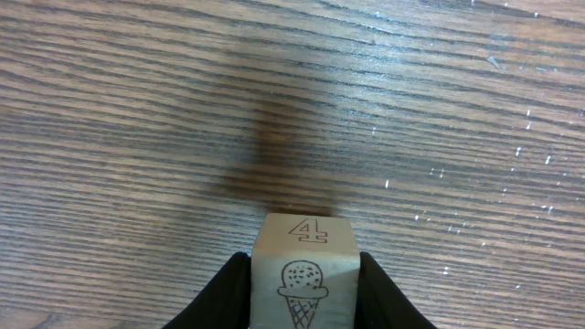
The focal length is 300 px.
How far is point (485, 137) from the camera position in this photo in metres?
0.118

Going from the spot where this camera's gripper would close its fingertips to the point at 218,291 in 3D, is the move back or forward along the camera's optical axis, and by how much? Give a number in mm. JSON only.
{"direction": "back", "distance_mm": 20}

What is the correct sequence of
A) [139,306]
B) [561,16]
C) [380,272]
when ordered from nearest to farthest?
[380,272] → [561,16] → [139,306]

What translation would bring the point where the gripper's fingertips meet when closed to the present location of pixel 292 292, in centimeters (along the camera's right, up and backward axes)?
(0.1, -0.1, 1.6)

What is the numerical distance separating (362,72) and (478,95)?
0.046m

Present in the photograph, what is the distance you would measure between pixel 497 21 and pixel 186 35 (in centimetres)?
11.7

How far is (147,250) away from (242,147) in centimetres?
6.3

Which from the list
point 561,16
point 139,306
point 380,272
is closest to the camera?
point 380,272

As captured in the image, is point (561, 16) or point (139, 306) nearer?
point (561, 16)

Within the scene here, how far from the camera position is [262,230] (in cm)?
9.2

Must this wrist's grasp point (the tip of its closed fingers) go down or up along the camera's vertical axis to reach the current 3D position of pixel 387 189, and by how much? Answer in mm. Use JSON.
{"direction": "up", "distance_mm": 24}

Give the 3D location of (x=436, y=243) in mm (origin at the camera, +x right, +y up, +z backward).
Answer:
(61, -34, -127)

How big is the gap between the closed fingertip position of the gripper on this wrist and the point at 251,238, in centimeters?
3.6

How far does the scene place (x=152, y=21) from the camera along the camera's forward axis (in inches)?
4.36

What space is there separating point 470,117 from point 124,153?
139 millimetres

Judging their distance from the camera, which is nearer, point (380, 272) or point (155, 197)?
point (380, 272)

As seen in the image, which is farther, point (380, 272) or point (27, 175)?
point (27, 175)

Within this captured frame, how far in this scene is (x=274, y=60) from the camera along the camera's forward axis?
0.113 m

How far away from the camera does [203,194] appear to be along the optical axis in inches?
4.87

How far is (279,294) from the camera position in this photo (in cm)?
8.0

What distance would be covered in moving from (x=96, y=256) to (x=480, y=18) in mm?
184

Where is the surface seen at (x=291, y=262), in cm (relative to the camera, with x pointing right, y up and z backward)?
(-0.1, -2.6, -7.9)

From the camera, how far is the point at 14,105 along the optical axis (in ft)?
0.385

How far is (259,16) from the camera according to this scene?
11.0 cm

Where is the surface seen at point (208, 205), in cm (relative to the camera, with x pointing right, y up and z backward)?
(-3.6, -1.7, -12.5)

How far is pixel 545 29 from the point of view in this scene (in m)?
0.110

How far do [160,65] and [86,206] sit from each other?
68 millimetres
